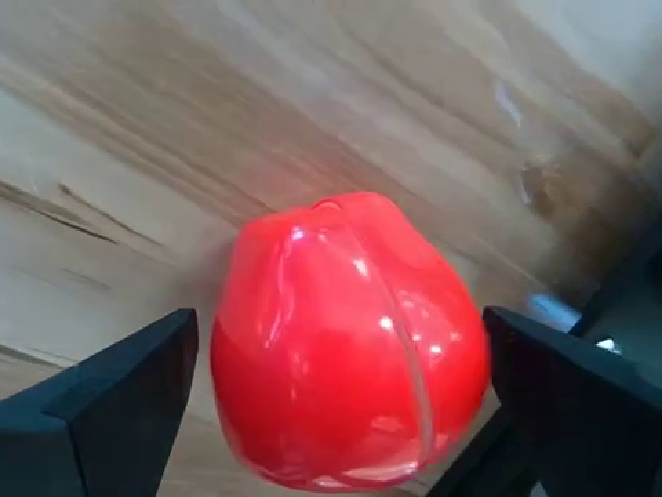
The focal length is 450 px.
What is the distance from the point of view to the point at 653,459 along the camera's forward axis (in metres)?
0.063

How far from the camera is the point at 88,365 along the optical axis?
0.072 metres

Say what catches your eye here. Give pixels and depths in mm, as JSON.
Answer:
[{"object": "red round fruit", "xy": [350, 338], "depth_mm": 79}]

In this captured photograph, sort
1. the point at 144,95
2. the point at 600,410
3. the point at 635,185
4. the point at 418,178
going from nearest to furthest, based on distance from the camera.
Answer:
1. the point at 600,410
2. the point at 144,95
3. the point at 418,178
4. the point at 635,185

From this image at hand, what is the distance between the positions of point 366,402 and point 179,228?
6.0 cm

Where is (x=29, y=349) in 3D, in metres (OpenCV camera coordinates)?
(-0.074, 0.025, 0.104)

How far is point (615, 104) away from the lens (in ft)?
0.435

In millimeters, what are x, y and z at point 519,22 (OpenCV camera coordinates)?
(47, -56, 115)

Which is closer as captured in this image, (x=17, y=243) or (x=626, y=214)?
(x=17, y=243)

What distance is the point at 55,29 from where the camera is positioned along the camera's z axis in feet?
0.277

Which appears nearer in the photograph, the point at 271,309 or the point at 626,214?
the point at 271,309

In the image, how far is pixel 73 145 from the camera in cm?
9.2

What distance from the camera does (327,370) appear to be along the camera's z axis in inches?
3.06

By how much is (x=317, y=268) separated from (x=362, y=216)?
0.018 metres

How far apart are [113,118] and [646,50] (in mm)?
141

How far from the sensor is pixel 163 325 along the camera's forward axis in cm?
9.3

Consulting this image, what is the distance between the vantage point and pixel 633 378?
0.234ft

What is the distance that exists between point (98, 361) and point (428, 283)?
62mm
